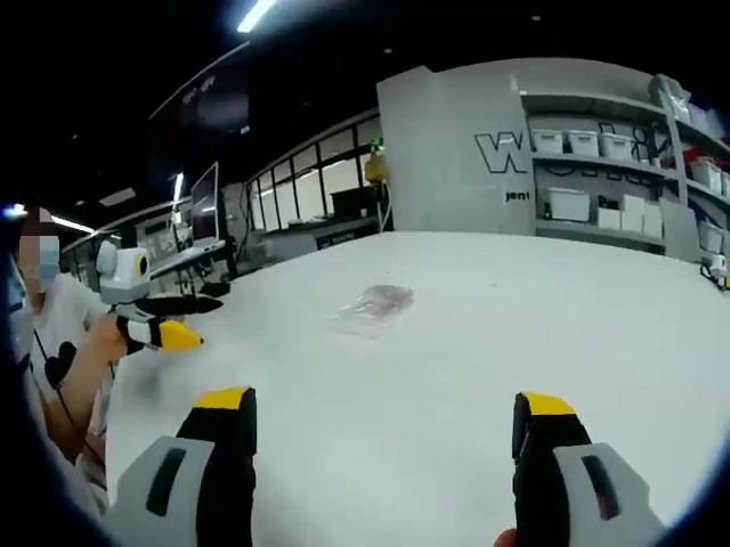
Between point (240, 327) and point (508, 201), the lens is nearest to point (240, 327).
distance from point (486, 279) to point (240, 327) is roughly 45.2 centimetres
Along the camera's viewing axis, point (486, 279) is 42.5 centimetres out.
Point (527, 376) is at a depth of 18.1 centimetres.
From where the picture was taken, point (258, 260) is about 270.1 centimetres away.
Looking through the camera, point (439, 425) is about 15.5 centimetres away.
